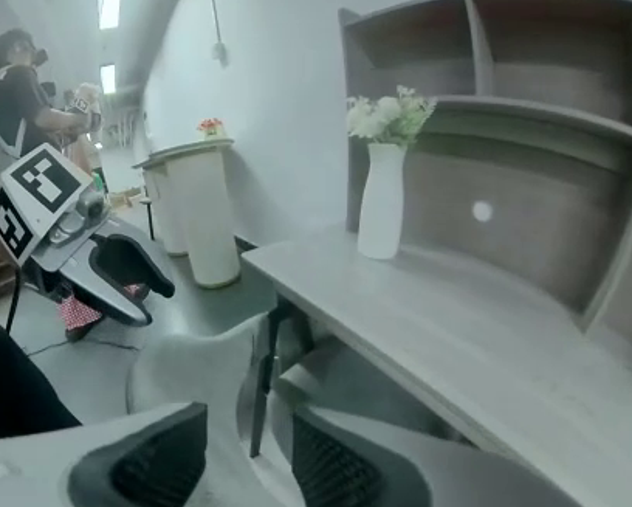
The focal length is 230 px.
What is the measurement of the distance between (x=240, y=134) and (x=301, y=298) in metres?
1.306

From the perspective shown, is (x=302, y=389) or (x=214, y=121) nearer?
(x=302, y=389)

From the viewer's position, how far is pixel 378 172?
1.666 feet

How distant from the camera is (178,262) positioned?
157.3 cm

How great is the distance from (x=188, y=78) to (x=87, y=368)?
7.580ft

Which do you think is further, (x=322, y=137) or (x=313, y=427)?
(x=322, y=137)

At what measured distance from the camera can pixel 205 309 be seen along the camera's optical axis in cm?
107.8

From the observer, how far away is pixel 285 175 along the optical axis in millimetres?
1161

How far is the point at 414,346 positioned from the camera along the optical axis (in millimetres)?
316

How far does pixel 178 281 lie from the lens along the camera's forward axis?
1.324 metres

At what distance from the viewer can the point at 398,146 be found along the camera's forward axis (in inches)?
18.23

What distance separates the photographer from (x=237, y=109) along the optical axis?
1.286 metres

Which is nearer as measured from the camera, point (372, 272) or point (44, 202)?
point (44, 202)

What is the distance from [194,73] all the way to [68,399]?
2.345 m

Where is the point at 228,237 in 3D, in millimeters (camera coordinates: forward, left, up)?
(1244, 480, 96)

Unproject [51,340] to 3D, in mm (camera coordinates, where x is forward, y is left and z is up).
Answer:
(696, 1425, -443)

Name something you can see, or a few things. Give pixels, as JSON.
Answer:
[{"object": "backrest", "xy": [202, 360]}]

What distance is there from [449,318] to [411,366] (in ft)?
0.461
